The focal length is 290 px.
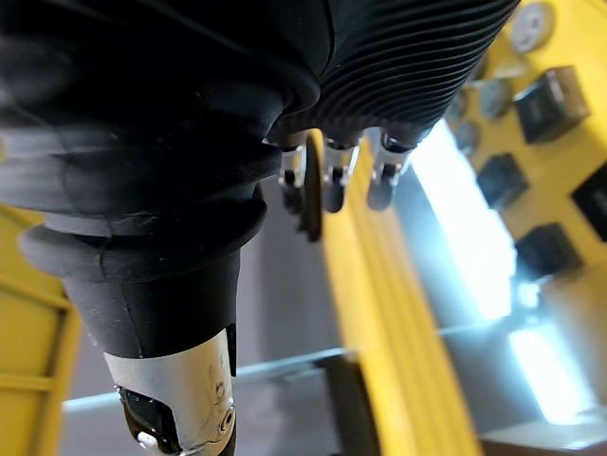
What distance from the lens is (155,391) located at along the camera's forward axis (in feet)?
0.27

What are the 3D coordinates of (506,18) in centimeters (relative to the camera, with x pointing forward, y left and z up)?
(7.4, -5.5, 5.8)

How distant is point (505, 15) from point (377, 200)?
11.3 cm

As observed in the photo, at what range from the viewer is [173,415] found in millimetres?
90

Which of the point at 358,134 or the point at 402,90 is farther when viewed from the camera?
the point at 358,134

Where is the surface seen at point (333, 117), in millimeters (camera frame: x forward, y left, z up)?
(99, -13, 42)

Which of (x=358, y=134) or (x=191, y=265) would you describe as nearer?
(x=191, y=265)

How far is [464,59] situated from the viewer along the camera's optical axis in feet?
0.25

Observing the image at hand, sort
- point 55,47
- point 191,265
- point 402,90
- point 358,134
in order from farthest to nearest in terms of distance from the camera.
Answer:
point 358,134
point 402,90
point 191,265
point 55,47

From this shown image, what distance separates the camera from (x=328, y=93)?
0.09m

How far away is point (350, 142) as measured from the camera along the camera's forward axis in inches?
5.60

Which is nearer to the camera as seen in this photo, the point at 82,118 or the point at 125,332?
the point at 82,118

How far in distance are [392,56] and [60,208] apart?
0.248 feet

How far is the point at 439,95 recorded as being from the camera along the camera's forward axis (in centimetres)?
8.9

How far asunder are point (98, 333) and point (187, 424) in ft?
0.16

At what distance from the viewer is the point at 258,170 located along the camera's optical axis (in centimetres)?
6.3

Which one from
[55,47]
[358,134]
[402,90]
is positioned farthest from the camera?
[358,134]

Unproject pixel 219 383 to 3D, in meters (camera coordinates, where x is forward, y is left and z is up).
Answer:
(0.092, 0.024, -0.045)

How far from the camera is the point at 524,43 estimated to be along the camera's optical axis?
537 millimetres

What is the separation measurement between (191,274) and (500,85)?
78.4 centimetres

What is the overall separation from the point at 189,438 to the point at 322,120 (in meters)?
0.12

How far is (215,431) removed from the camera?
0.331 ft
